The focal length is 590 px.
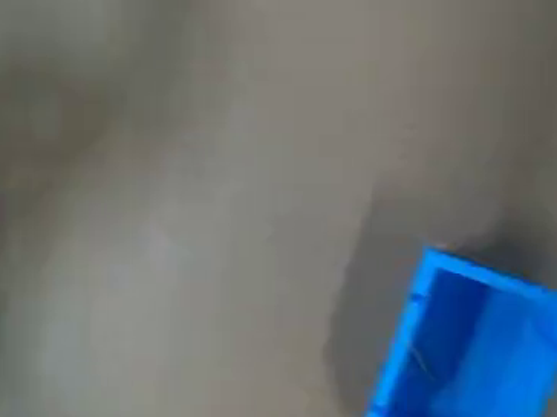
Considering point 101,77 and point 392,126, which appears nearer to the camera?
point 392,126

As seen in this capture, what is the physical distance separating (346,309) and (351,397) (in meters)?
0.08

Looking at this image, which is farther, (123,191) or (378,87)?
(123,191)

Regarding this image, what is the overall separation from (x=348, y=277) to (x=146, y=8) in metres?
0.29

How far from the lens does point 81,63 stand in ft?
1.80

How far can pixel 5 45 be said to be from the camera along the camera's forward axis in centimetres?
56.8

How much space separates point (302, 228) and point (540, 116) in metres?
0.21

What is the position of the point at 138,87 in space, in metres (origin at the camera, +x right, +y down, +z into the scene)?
(-0.121, -0.104, 0.534)

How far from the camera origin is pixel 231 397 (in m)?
0.53

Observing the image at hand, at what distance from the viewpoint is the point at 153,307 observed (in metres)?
0.55

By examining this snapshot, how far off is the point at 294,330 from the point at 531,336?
0.644ft

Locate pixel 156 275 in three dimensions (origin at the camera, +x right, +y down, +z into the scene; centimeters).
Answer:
(-10.9, 6.1, 54.3)

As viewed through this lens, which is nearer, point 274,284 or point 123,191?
point 274,284

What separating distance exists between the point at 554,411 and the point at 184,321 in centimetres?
32.6

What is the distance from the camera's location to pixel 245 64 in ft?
1.66

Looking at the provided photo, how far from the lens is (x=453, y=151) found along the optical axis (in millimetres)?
464

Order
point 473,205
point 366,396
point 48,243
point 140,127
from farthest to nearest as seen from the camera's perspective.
point 48,243
point 140,127
point 366,396
point 473,205

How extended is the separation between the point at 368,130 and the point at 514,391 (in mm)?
239

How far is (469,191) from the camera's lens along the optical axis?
46.3 centimetres

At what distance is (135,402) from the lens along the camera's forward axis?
0.56 m

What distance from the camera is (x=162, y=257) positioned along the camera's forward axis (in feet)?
1.77

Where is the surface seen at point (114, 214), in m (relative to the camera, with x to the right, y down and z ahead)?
(-0.147, 0.006, 0.551)

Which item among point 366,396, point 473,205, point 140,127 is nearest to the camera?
point 473,205
